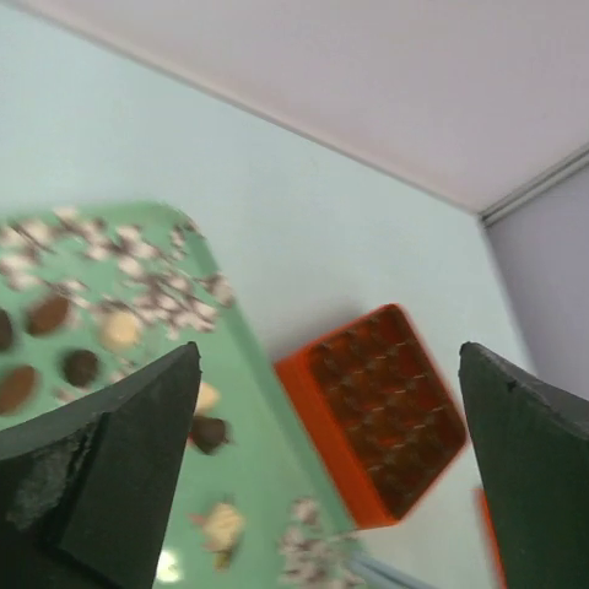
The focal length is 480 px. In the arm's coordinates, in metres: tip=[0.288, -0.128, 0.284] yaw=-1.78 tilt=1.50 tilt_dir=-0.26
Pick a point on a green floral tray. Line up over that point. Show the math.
Green floral tray: pixel (138, 257)
Going straight down, the gripper lands at: (79, 500)
Offset right in the image ≈ -0.009 m, ignoring height (the point only appears right of the landing spot because of the viewpoint)
Offset up in the image ≈ 0.209 m
Image right, in the arm's axes = (cos(yaw), sin(yaw)) = (cos(-1.78), sin(-1.78)) = (-0.208, -0.978)
Image up, in the arm's axes = (-sin(yaw), cos(yaw)) = (0.978, -0.208)
Move = offset right * image right + offset up * image up = -0.009 * (-0.208, -0.978) + 0.209 * (0.978, -0.208) = (0.206, -0.035) m
Goal = tip + move = (0.288, -0.128) + (0.206, -0.035) = (0.494, -0.163) m
Length of the move = sqrt(0.206^2 + (-0.035)^2) = 0.209 m
Lined up before moving (within 0.02 m)? 0.209 >= 0.02, so no
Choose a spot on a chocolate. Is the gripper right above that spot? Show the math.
Chocolate: pixel (80, 362)
Going straight down, the gripper lands at: (79, 500)
Offset right in the image ≈ -0.028 m
Offset up in the image ≈ 0.091 m
Image right, in the arm's axes = (cos(yaw), sin(yaw)) = (cos(-1.78), sin(-1.78)) = (-0.208, -0.978)
Image up, in the arm's axes = (-sin(yaw), cos(yaw)) = (0.978, -0.208)
Move = offset right * image right + offset up * image up = -0.028 * (-0.208, -0.978) + 0.091 * (0.978, -0.208) = (0.095, 0.008) m
Goal = tip + move = (0.288, -0.128) + (0.095, 0.008) = (0.383, -0.120) m
Length of the move = sqrt(0.095^2 + 0.008^2) = 0.095 m
Lined up (within 0.02 m)? 0.095 >= 0.02, so no
